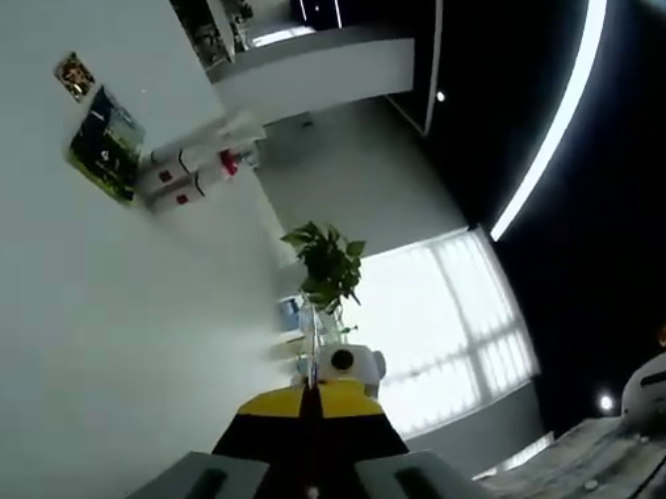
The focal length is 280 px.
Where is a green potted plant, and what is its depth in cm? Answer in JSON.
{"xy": [329, 258], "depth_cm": 108.3}
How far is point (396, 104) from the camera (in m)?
3.228
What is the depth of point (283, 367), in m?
0.765
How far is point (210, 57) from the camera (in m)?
3.074
